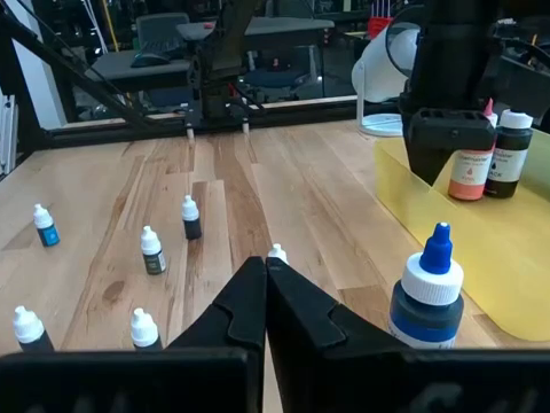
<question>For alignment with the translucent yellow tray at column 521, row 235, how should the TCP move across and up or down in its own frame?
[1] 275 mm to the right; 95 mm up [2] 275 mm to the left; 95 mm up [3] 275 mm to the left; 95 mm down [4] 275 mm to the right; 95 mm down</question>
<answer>[4]</answer>
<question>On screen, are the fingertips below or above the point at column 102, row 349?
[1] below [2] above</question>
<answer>[2]</answer>
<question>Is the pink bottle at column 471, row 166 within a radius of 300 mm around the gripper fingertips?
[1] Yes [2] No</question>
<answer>[2]</answer>
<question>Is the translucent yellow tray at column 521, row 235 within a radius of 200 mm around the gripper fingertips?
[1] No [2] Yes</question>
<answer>[1]</answer>
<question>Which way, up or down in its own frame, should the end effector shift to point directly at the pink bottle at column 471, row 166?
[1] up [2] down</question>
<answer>[2]</answer>
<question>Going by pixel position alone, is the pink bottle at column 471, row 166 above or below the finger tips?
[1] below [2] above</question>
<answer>[2]</answer>
